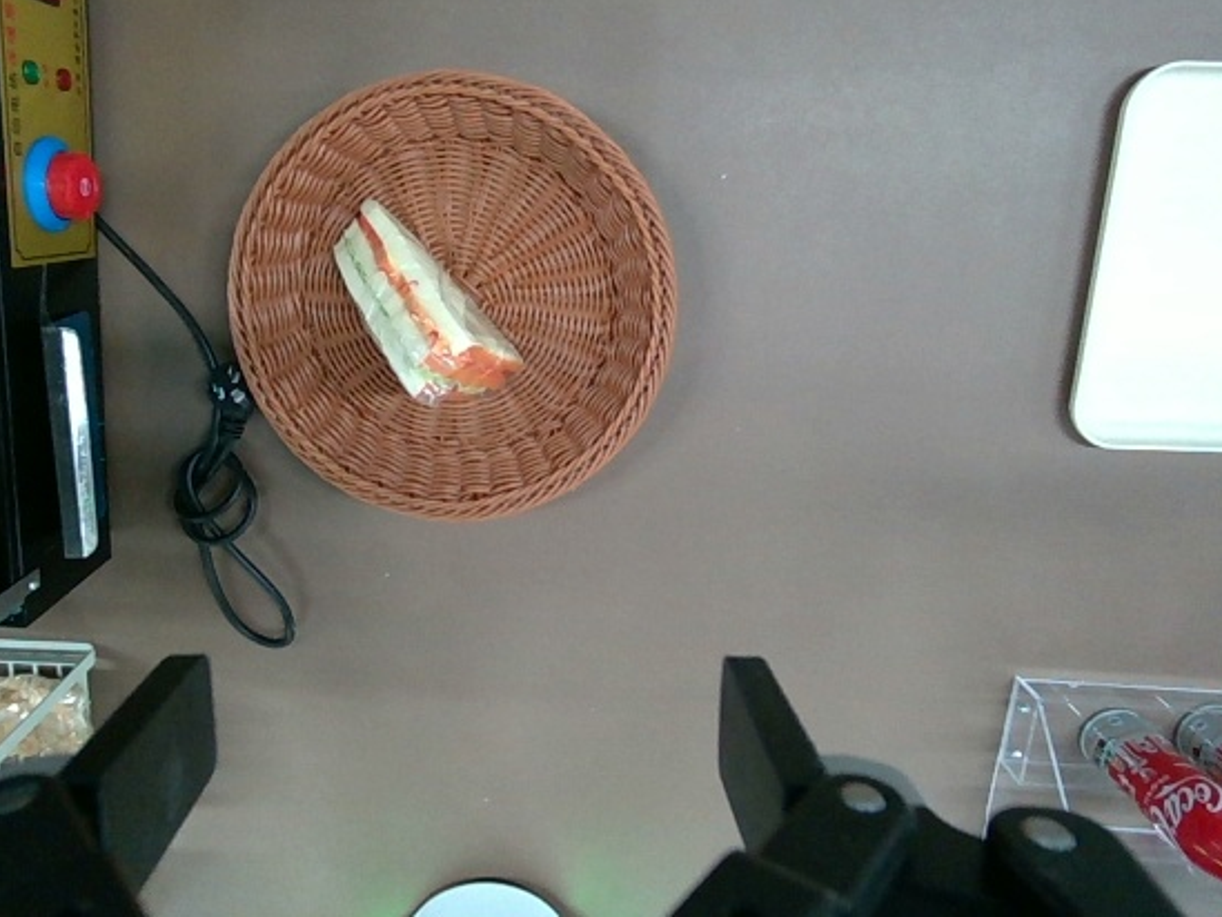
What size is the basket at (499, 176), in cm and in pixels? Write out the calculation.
Actual span ≈ 29.2 cm
Edge pixels: (452, 72), (452, 519)
Span in pixels = 519 - 72 = 447 px
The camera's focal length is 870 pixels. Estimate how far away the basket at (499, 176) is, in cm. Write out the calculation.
Depth = focal length · actual span / span in pixels = 870 · 29.2 / 447 = 56.8 cm
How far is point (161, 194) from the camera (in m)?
0.603
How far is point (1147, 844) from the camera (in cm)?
70.4
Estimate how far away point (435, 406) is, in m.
0.618
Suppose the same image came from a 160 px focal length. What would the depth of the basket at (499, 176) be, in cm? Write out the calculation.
Depth = focal length · actual span / span in pixels = 160 · 29.2 / 447 = 10.5 cm
